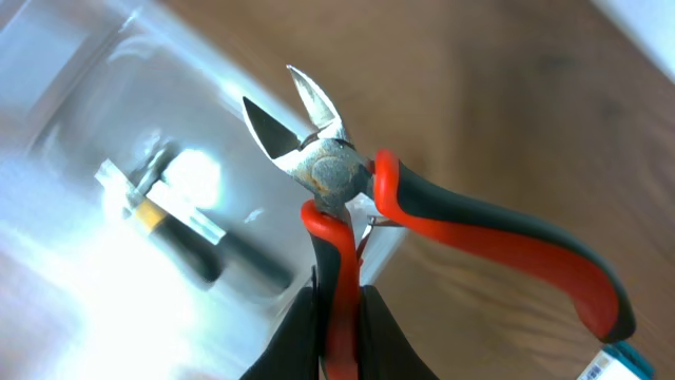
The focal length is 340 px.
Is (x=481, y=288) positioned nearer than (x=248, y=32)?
No

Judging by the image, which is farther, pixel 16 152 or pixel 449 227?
pixel 16 152

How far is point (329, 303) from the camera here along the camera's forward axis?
0.081m

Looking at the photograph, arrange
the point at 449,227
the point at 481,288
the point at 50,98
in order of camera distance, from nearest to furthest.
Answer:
the point at 449,227, the point at 50,98, the point at 481,288

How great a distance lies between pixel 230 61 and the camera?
0.335 metres

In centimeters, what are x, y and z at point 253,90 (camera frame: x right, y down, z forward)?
(-8.0, -9.7, 33.9)

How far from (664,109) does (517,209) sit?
0.697 ft

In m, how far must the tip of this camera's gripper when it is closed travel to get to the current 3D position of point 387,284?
0.290

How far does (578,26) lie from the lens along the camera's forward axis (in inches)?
14.70

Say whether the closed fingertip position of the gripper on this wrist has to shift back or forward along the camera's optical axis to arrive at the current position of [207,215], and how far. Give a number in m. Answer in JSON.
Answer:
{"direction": "forward", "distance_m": 0.248}

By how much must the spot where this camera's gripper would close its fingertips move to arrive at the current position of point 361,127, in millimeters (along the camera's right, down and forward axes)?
(28, -98, 259)

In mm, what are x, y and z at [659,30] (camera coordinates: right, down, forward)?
(344, -168, 360)

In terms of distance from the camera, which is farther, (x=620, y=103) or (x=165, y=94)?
(x=620, y=103)

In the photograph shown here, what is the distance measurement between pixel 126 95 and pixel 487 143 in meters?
0.372

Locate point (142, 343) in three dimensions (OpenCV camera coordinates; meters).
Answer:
(-0.195, 0.158, 0.345)

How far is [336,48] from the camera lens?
0.346 metres

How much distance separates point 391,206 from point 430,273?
0.328 metres

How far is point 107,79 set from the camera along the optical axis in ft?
1.058

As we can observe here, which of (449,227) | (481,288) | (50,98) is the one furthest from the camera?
(481,288)

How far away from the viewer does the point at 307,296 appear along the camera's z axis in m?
0.086

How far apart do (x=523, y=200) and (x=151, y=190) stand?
1.296 feet

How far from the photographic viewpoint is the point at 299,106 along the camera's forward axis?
34.5 centimetres

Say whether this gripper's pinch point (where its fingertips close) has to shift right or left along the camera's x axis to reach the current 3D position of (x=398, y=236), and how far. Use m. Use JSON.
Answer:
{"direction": "right", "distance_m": 0.069}

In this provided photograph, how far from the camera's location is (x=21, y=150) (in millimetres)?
318

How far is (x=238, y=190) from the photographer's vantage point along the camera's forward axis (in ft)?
1.130

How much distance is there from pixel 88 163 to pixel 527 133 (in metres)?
0.455

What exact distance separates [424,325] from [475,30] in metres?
0.324
